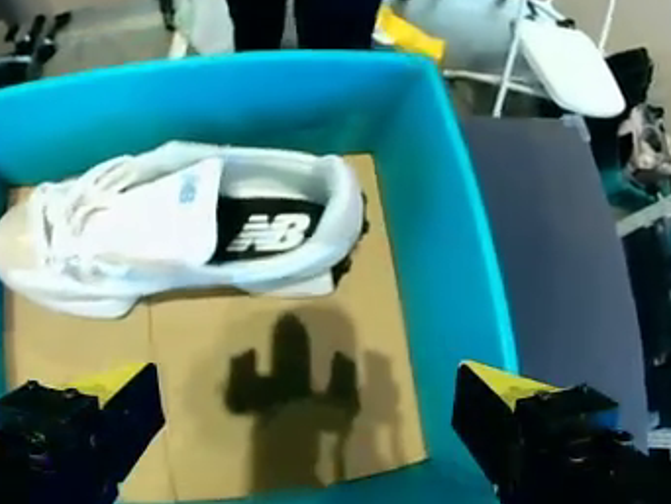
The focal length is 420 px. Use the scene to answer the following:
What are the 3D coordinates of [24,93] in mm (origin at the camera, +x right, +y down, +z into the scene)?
(-199, -99, 196)

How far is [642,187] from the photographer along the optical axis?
1.33 metres

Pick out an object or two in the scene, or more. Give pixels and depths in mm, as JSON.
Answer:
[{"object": "shoe", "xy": [173, 226], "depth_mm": 213}]

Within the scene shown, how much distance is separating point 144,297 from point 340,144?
213mm

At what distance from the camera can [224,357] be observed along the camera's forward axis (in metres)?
0.31

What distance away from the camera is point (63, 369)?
27.7 cm

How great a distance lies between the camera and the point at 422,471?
0.30 meters

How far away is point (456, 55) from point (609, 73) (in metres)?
0.66

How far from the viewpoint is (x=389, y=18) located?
1235mm

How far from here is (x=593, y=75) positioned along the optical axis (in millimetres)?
1026

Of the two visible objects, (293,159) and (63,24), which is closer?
(293,159)

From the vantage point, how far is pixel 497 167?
0.43m

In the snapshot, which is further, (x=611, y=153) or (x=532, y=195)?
(x=611, y=153)

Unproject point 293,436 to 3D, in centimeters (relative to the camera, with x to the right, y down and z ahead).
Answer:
(-3.2, 14.8, 30.7)

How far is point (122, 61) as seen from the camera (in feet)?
3.96

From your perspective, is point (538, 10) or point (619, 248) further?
point (538, 10)

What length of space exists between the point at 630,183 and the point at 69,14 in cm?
230.0

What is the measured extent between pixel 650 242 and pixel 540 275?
1.08 meters
